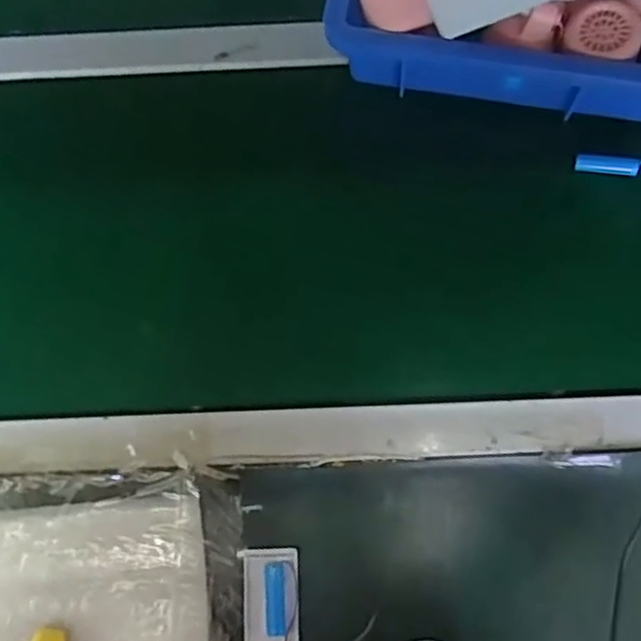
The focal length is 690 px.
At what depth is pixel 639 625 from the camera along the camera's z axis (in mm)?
470

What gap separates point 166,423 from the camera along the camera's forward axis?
0.54 metres

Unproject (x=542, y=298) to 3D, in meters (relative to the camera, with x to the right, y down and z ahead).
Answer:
(0.199, -0.020, 0.612)

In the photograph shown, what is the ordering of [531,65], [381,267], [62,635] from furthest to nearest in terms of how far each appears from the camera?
[381,267] → [531,65] → [62,635]

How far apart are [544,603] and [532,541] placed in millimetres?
44

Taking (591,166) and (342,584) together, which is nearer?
(342,584)

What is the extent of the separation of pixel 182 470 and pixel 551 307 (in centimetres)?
34.5

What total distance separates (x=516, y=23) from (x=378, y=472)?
1.179ft

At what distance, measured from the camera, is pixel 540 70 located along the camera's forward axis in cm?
54.3

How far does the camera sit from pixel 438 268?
0.66 m

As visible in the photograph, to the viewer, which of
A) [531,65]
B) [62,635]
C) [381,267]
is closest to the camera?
[62,635]

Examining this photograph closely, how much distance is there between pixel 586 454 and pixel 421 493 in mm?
128

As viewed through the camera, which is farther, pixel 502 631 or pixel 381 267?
pixel 381 267

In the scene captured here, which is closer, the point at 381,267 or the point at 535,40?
the point at 535,40

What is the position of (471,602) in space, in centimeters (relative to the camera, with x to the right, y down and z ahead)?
(11.1, 20.8, 50.4)

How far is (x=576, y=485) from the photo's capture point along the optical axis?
0.52 metres

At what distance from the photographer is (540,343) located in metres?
0.61

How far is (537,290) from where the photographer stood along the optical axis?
2.013ft

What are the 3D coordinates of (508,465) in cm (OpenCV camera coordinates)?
(14.3, 11.0, 52.0)

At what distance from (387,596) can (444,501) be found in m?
0.08

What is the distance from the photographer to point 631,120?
53.7cm

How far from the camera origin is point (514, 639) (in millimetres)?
498

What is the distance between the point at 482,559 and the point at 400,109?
1.293 feet
